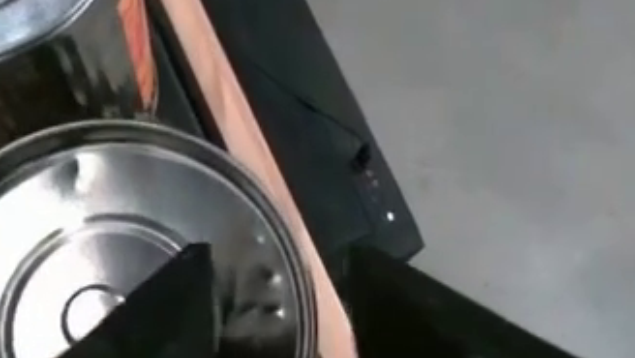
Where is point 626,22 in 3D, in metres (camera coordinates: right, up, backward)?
(0.735, 0.381, -1.609)

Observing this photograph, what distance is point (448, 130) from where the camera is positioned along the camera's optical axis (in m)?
1.407

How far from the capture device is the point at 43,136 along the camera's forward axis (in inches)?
5.92

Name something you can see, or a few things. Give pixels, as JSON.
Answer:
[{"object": "round lidded jar candle", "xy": [18, 285]}]

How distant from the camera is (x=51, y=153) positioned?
15.3 cm

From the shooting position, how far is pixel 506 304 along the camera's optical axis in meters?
1.295

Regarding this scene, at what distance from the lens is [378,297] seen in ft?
0.292

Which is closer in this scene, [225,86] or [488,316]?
[488,316]

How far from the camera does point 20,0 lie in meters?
0.128

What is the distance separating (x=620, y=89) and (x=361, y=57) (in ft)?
1.993

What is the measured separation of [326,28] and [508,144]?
0.474m

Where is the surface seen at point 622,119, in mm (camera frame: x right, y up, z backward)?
(677, 137, -1506)

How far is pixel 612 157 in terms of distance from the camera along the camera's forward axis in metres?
1.465

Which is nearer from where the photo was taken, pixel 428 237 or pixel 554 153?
pixel 428 237

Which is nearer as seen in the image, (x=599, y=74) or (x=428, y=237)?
(x=428, y=237)

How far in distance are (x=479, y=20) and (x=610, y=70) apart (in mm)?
324

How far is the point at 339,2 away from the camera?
4.809 ft

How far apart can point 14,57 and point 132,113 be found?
2.49 inches
